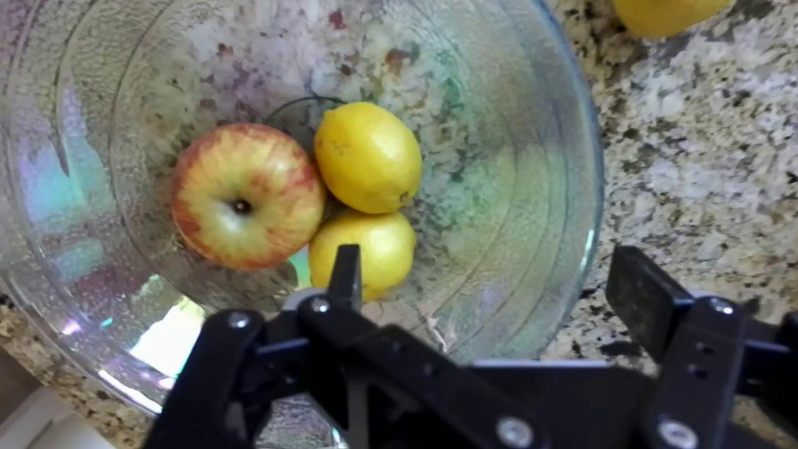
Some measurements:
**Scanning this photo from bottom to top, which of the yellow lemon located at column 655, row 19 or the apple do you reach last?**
The yellow lemon.

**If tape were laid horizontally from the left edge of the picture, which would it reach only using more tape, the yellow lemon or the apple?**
The yellow lemon.

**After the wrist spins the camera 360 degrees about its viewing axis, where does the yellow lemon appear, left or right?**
Right.

